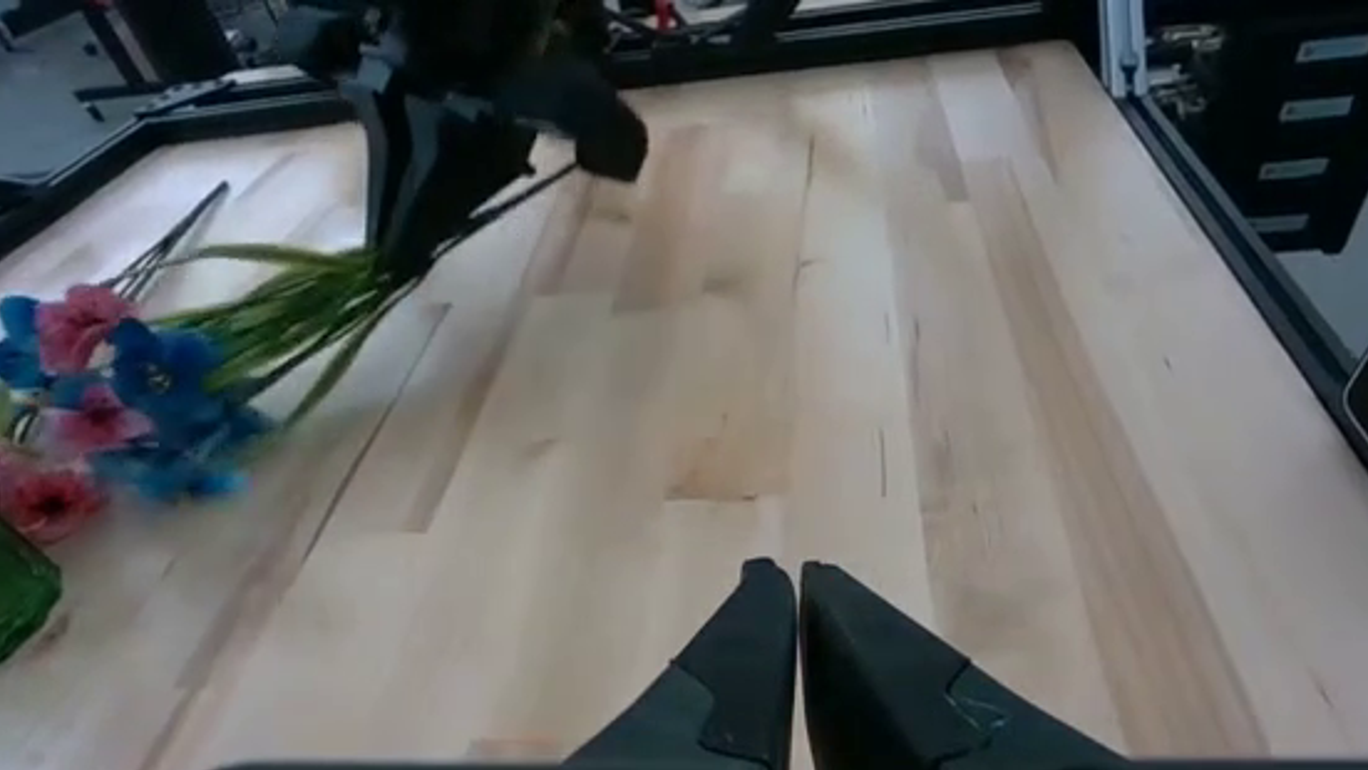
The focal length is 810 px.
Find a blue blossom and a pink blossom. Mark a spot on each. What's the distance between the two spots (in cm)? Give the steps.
Blue blossom: at (6, 358), depth ≈ 31.4 cm
Pink blossom: at (78, 321), depth ≈ 31.4 cm
Gap across the image ≈ 3.2 cm
Depth gap = 31.4 - 31.4 = 0.0 cm
Total distance = √(gap across the image² + depth gap²) = √(3.2² + 0.0²) = 3.2 cm
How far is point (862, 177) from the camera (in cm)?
44.9
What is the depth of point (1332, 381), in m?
0.28
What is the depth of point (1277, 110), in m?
0.56
